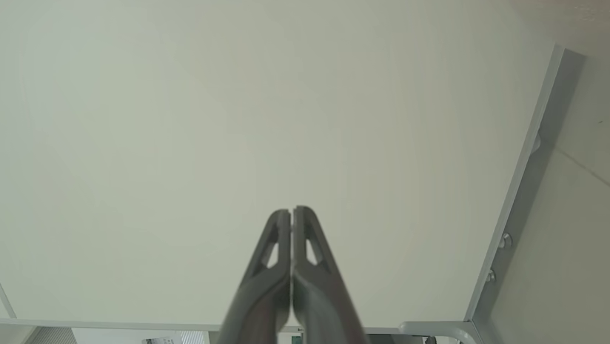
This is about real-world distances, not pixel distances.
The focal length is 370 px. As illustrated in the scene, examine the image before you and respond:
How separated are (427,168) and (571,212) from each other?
27.8 centimetres

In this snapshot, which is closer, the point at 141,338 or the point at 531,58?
the point at 531,58

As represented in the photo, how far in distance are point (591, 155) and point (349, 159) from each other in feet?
1.409

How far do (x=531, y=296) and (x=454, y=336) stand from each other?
0.233 metres

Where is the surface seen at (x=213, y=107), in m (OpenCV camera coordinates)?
(-0.171, -0.121, 0.676)

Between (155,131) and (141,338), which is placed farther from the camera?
(141,338)

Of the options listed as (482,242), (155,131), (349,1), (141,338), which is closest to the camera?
(349,1)

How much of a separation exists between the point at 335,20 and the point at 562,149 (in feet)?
1.686

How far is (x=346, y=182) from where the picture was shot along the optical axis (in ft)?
2.468

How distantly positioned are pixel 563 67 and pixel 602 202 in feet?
0.920

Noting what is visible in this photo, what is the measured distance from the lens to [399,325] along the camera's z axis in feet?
3.070

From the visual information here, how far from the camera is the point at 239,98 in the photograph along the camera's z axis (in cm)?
67.3

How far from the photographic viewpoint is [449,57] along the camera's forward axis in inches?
25.90

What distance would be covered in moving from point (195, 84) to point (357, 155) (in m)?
0.337

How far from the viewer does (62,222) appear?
2.495ft

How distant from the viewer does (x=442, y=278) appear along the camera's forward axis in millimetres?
871

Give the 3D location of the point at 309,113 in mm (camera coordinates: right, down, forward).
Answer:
(7, -109, 690)

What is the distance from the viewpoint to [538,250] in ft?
2.576

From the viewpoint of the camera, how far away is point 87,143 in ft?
2.265

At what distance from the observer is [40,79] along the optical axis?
0.633m

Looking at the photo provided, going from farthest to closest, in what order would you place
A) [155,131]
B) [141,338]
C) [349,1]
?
[141,338]
[155,131]
[349,1]

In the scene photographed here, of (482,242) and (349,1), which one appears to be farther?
(482,242)

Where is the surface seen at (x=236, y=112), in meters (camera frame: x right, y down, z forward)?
(-0.130, -0.112, 0.683)
